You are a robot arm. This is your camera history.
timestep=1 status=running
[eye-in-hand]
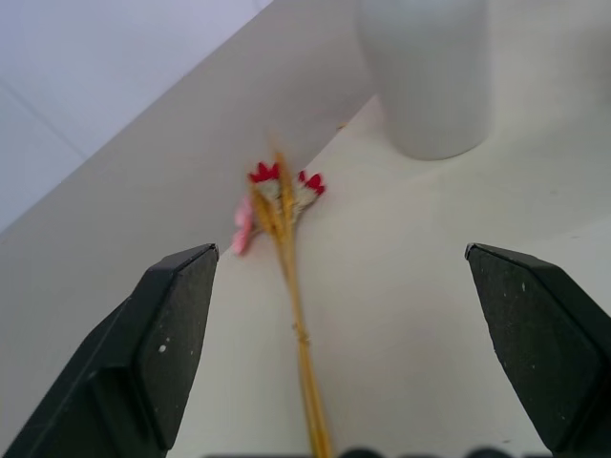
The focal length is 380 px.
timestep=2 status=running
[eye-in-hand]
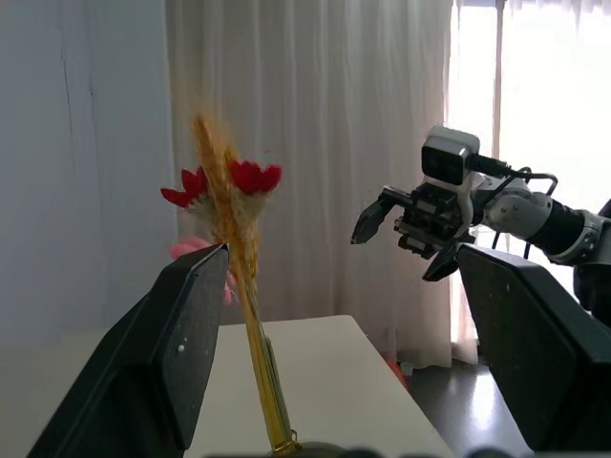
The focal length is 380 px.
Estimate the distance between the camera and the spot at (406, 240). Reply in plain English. From where the picture was taken, the spot at (406, 240) is about 14.9 in away.
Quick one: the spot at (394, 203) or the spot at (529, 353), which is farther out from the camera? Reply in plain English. Between the spot at (529, 353) and the spot at (394, 203), the one lying at greater depth is the spot at (394, 203).
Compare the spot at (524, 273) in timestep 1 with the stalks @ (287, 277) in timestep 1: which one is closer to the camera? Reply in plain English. Between the spot at (524, 273) in timestep 1 and the stalks @ (287, 277) in timestep 1, the one more in the foreground is the spot at (524, 273) in timestep 1.
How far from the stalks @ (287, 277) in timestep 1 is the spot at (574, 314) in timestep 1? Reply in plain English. distance from the spot at (574, 314) in timestep 1 to the stalks @ (287, 277) in timestep 1 is roughly 7.7 in
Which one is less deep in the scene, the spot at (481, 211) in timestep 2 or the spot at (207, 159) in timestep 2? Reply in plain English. The nearer to the camera, of the spot at (481, 211) in timestep 2 and the spot at (207, 159) in timestep 2, is the spot at (207, 159) in timestep 2.
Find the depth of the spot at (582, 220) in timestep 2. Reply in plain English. The z-distance from the camera to the spot at (582, 220) in timestep 2 is 14.8 in.
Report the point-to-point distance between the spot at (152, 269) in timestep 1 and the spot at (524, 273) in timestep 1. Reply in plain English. A string stretched from the spot at (152, 269) in timestep 1 to the spot at (524, 273) in timestep 1 would measure 3.0 in.
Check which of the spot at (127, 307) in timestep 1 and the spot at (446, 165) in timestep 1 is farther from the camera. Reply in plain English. Between the spot at (446, 165) in timestep 1 and the spot at (127, 307) in timestep 1, the one that lies farther from the camera is the spot at (446, 165) in timestep 1.
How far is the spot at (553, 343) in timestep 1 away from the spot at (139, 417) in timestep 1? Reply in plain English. The vector from the spot at (553, 343) in timestep 1 to the spot at (139, 417) in timestep 1 has a length of 2.9 in.
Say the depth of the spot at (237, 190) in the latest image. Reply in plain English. The spot at (237, 190) in the latest image is at a depth of 6.5 in.
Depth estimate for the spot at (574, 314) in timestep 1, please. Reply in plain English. The camera sees the spot at (574, 314) in timestep 1 at a depth of 2.5 in.
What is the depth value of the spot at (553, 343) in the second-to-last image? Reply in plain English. The depth of the spot at (553, 343) in the second-to-last image is 2.7 in.
